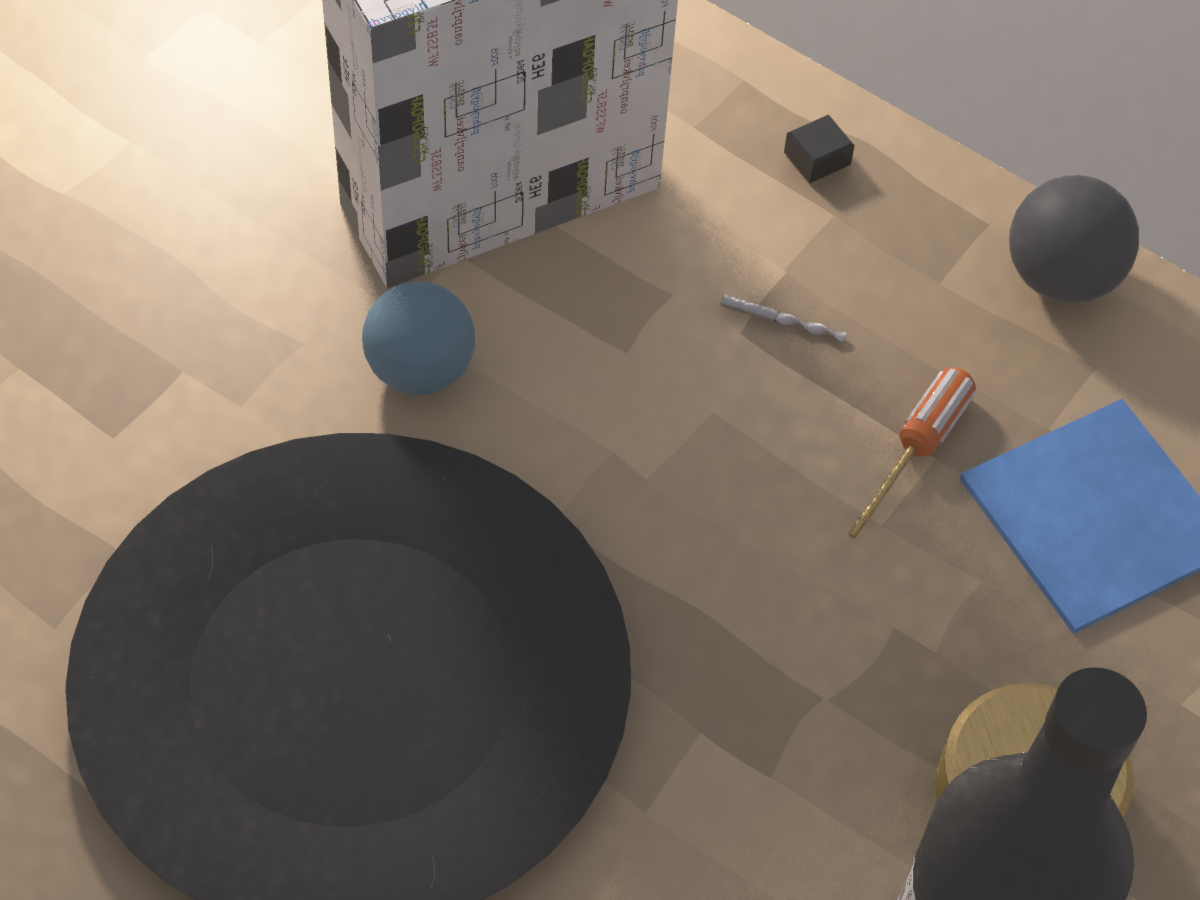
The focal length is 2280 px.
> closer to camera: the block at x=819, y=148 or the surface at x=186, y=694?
The surface at x=186, y=694
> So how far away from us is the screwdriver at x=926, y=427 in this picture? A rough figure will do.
About 114 centimeters
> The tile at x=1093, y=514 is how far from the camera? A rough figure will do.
About 113 centimeters
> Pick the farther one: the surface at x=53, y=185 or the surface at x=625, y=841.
The surface at x=53, y=185
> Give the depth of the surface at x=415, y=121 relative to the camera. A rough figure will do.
About 110 centimeters
